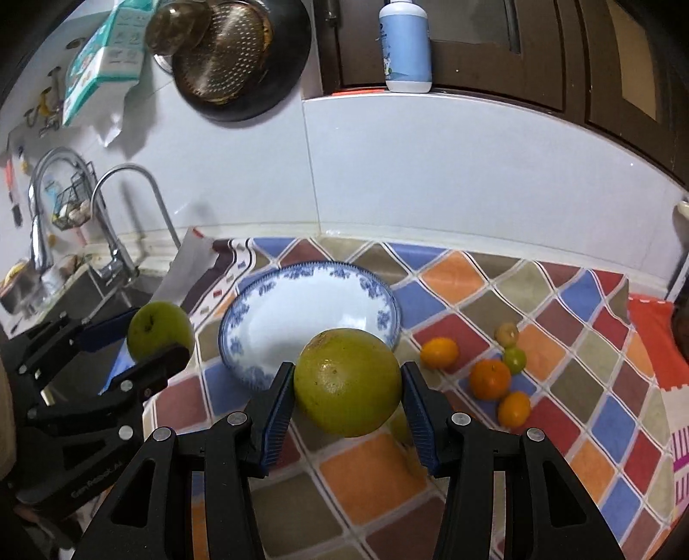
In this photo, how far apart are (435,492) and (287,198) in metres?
0.409

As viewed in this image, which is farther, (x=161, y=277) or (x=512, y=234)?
(x=161, y=277)

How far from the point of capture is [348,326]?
307 mm

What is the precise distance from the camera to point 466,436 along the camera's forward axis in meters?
0.063

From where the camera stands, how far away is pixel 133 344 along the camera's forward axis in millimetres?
120

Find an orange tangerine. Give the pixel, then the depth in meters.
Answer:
[490, 379], 0.208 meters

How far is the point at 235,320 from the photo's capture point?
0.319 m

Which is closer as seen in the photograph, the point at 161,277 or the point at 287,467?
the point at 287,467

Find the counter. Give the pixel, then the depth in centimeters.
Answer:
(474, 276), 33.4 centimeters

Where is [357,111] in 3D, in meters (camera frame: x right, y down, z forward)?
(0.011, -0.226, 0.269)

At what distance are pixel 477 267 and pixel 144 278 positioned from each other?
668 mm

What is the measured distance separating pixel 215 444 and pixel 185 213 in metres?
0.526

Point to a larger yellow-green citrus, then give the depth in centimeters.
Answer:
(348, 381), 9.3 centimeters

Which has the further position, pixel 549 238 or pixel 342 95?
pixel 549 238

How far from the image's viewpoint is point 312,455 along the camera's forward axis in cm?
19.8

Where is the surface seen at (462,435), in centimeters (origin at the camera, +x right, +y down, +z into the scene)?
(3.3, 4.0, 6.4)

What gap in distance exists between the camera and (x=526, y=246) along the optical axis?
318 millimetres

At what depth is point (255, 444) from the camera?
65 mm

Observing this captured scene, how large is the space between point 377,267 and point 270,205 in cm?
19.6

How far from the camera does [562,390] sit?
0.207 m
